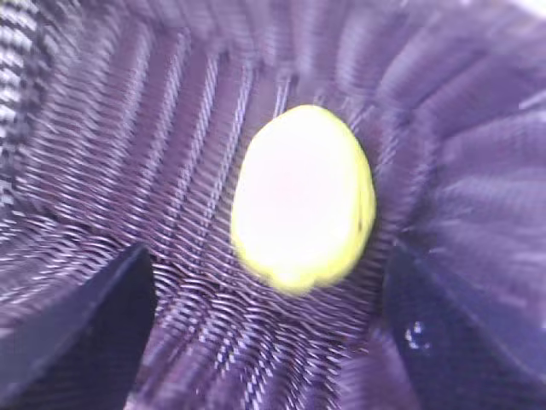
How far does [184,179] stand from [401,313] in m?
0.19

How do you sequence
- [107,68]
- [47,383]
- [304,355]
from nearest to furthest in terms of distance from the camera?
[47,383], [304,355], [107,68]

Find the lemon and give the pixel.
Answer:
[303, 199]

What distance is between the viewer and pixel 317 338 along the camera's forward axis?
258mm

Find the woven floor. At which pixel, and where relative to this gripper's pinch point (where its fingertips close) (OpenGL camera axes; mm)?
(154, 171), offset (-78, 37, -157)

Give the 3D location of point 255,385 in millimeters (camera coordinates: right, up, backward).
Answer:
(-10, -101, -216)

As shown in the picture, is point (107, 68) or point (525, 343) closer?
point (525, 343)

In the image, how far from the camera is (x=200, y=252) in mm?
276

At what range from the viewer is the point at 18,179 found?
297mm

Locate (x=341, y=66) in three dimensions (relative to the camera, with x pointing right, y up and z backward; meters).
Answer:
(0.035, 0.065, -0.223)

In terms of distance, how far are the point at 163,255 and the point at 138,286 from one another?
7.05 inches

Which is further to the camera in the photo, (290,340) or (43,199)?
(43,199)

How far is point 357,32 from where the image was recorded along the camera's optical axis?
0.20 metres

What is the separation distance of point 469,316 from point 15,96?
1.007 feet

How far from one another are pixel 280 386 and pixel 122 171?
16.8 cm

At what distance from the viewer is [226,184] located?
10.59 inches

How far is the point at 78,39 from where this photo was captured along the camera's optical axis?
279 millimetres

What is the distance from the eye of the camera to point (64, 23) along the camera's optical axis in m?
0.28

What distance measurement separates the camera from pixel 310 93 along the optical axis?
0.813 ft
